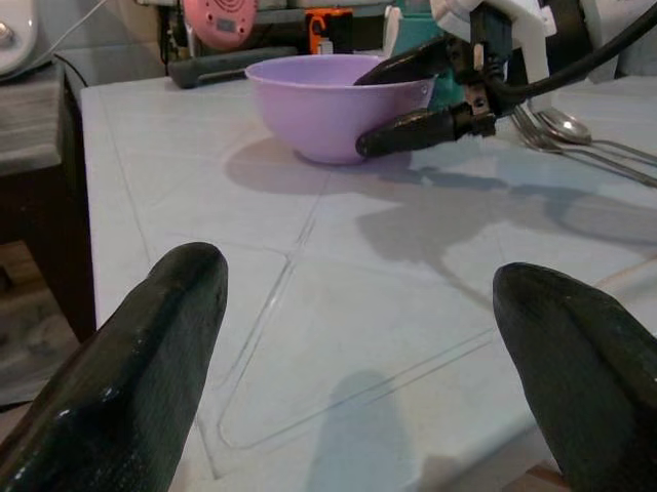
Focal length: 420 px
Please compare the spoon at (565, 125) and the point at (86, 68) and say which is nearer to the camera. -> The spoon at (565, 125) is in front.
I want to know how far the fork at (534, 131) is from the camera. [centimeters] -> Around 36.3 centimeters.
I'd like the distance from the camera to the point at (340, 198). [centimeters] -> I'd estimate 27.3 centimeters.
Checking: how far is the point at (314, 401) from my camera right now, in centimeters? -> The point at (314, 401) sits about 14.3 centimeters away.
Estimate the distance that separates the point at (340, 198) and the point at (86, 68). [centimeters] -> Looks like 92.7 centimeters.
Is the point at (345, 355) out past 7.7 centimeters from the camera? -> Yes.
